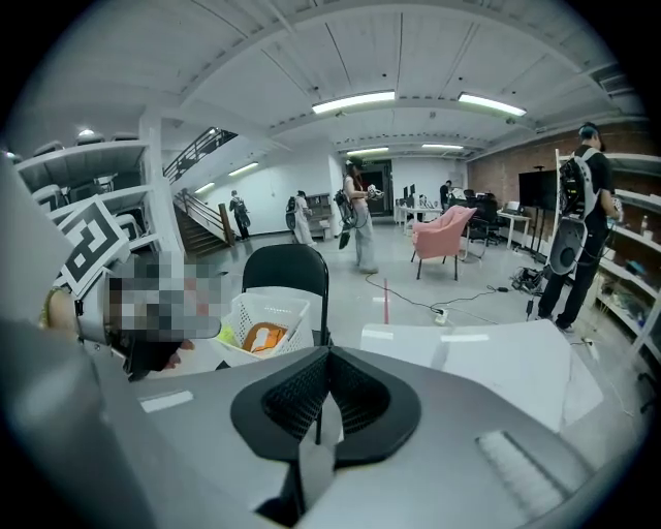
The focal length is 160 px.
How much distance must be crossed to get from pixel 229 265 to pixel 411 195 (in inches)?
162.37

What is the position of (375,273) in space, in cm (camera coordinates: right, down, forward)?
(59.6, 5.3, 206.3)

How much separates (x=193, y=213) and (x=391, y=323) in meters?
6.202

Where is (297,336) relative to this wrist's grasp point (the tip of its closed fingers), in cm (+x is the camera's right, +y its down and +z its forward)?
(-9.6, 15.4, 34.8)

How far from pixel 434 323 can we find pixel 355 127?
172.30 inches

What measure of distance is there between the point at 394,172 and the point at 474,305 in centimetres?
541.4

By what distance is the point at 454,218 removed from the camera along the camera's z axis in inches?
63.49

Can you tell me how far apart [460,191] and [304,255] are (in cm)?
387.2

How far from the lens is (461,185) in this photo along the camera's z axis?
4.308 m

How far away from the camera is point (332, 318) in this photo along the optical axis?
1352 millimetres

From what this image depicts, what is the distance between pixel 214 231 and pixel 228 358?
17.227 feet

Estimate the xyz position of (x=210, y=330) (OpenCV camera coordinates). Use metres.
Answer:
(-0.139, 0.070, 0.146)

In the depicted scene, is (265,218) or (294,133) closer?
(294,133)

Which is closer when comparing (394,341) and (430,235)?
(394,341)

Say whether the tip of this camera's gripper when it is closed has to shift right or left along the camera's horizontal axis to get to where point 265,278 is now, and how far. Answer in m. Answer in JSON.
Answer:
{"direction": "left", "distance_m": 0.286}

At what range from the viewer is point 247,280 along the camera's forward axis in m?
0.693

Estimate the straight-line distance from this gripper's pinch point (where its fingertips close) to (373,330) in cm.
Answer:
56.9

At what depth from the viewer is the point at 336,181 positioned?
13.983 ft

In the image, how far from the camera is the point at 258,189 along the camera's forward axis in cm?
446.0

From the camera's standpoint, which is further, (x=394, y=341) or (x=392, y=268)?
(x=392, y=268)

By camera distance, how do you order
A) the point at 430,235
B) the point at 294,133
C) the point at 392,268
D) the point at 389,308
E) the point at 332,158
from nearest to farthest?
the point at 389,308 → the point at 430,235 → the point at 392,268 → the point at 294,133 → the point at 332,158

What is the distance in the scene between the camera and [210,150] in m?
3.171

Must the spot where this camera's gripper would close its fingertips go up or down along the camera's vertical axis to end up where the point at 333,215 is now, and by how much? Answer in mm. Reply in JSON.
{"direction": "up", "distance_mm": 1547}

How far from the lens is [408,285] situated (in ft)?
5.467

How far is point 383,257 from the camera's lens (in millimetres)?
2542

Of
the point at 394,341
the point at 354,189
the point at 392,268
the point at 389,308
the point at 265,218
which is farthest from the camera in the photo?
the point at 265,218

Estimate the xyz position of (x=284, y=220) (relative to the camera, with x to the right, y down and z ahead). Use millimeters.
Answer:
(-1452, -1516, 4619)
